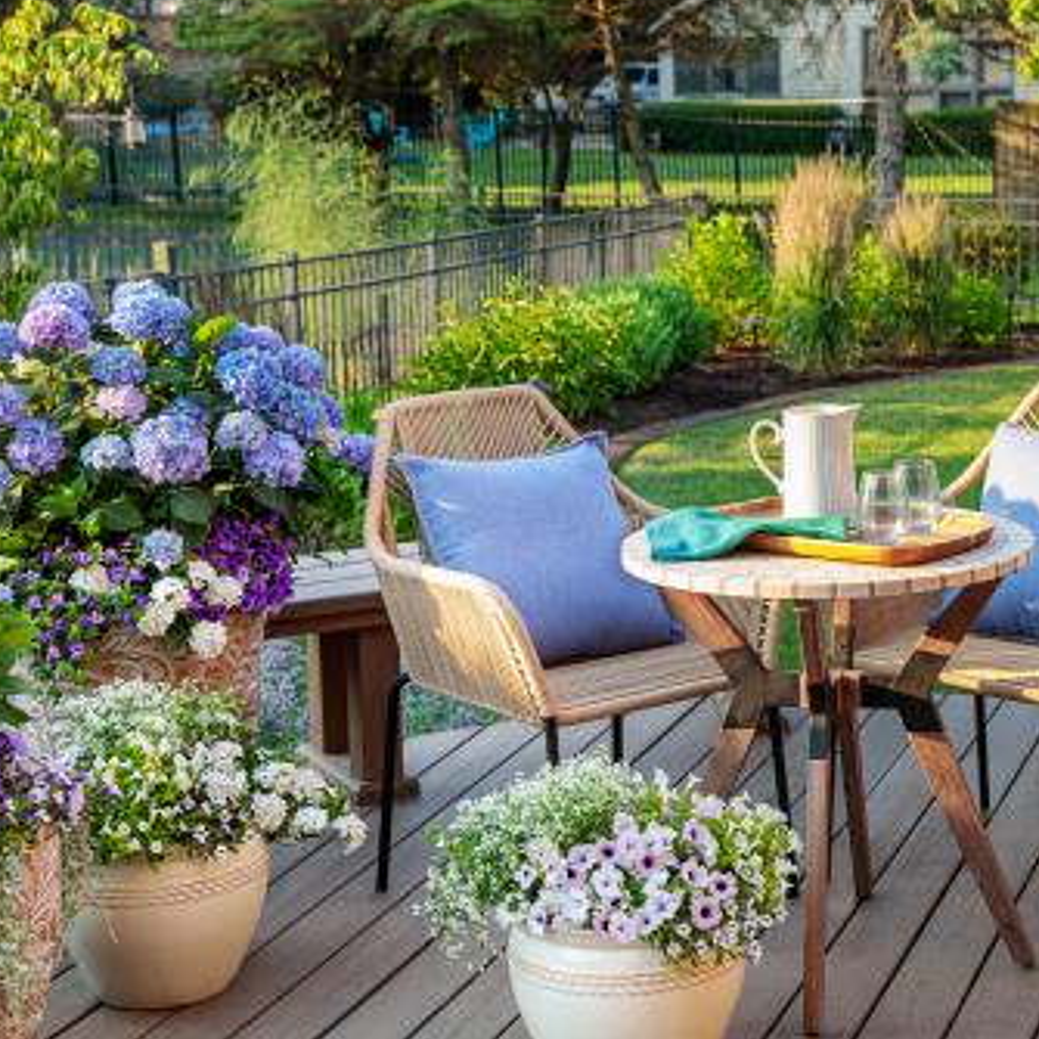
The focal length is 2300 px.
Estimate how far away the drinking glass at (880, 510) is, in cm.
458.2
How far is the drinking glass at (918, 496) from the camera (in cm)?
460.5
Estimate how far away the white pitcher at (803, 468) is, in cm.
475.8
